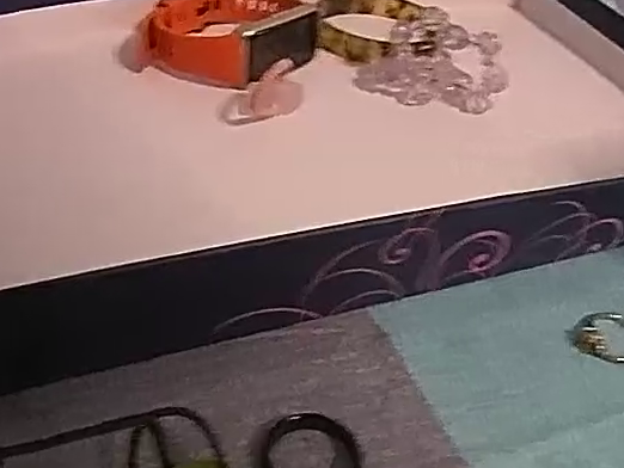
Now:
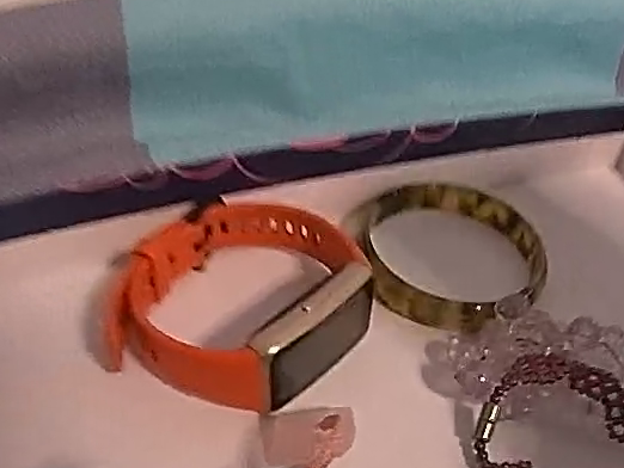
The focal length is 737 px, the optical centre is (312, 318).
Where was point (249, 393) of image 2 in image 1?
[232, 72]
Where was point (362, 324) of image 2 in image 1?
[312, 50]
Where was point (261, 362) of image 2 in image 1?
[241, 41]
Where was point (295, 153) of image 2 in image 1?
out of view
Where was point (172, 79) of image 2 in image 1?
out of view
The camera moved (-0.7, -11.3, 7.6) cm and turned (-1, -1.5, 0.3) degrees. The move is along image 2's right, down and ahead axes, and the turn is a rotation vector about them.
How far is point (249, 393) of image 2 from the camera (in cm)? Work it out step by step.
In image 1: (232, 72)
Lens distortion: too large to triangulate
Depth ≈ 18.0 cm
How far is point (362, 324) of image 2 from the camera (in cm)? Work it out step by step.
In image 1: (312, 50)
Lens distortion: too large to triangulate
Depth ≈ 19.8 cm
